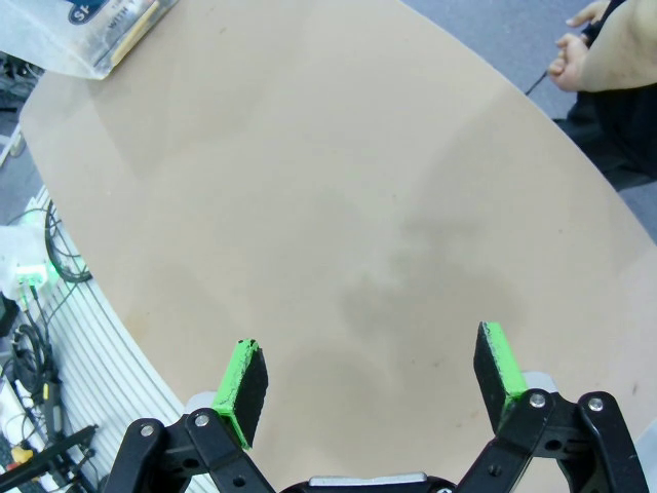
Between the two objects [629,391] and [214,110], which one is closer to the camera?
[629,391]

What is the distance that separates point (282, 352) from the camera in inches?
15.35

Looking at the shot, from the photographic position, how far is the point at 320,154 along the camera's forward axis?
0.393 metres

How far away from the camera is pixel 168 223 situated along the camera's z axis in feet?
1.427

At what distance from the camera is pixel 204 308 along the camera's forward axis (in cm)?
41.5

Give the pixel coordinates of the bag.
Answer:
[97, 31]

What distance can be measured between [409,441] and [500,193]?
27.3 centimetres

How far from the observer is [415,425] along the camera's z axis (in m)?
0.354

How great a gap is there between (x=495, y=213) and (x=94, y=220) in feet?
1.704

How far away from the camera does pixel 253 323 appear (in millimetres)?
399

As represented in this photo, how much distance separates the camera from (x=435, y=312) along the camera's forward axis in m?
0.357

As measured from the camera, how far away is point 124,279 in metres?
0.449

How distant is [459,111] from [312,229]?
0.204m

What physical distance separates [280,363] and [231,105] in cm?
31.0

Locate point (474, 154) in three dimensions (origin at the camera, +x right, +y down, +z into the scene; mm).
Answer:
(157, -107, 357)

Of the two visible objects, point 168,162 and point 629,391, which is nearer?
point 629,391

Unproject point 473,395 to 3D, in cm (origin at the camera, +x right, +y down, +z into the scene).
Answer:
(15.2, 13.9, 33.9)
